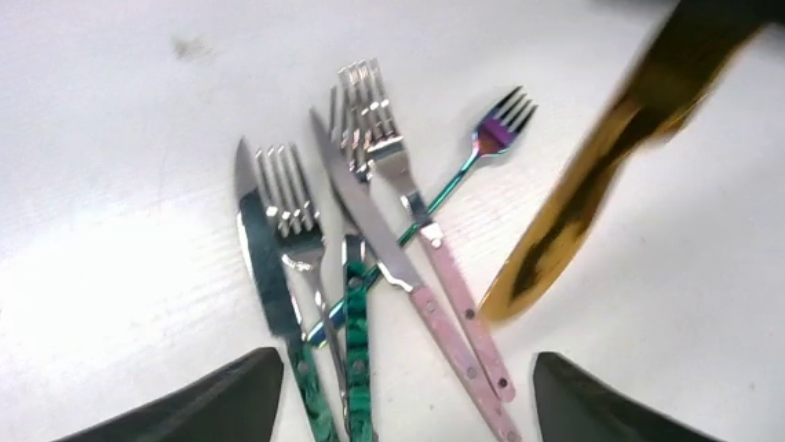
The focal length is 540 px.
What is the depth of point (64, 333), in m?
0.270
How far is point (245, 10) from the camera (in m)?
0.309
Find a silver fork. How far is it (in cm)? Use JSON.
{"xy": [384, 143], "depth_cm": 32.1}
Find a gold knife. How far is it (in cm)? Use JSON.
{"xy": [700, 36], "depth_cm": 9.8}
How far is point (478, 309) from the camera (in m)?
0.324
